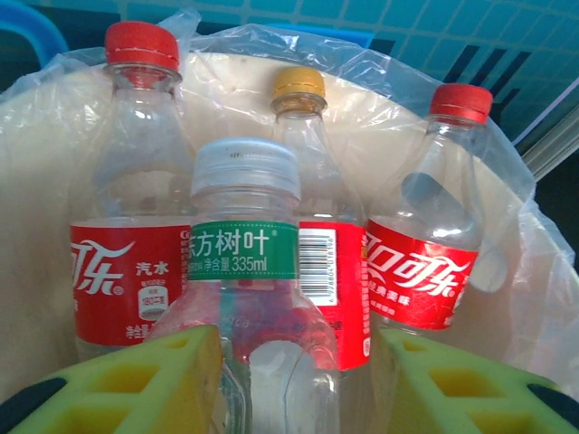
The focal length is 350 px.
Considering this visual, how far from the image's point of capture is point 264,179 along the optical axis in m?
0.116

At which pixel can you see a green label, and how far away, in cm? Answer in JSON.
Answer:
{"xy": [244, 262], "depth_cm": 11.0}

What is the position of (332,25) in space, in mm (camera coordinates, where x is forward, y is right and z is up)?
(264, 32, 144)

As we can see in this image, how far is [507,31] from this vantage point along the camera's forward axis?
1.111 feet

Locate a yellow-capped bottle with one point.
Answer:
[303, 181]

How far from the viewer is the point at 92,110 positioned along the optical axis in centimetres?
15.9

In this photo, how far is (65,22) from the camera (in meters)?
0.196

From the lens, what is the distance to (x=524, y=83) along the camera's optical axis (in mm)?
422

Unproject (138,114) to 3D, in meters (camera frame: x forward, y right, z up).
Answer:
(0.154, -0.066, 0.045)

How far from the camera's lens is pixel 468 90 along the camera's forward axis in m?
0.183

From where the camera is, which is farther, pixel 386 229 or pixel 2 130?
pixel 386 229

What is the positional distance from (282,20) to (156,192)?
0.553ft

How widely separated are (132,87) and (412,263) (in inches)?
6.27

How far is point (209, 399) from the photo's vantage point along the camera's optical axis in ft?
0.271

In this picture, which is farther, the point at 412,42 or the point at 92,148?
the point at 412,42

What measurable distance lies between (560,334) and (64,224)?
0.779 ft

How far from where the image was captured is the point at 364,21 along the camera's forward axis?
27.1 cm

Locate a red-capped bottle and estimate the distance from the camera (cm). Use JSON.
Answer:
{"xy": [136, 181], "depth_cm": 14.7}

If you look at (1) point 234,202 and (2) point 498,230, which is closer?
(1) point 234,202

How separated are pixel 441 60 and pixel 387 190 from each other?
200 millimetres
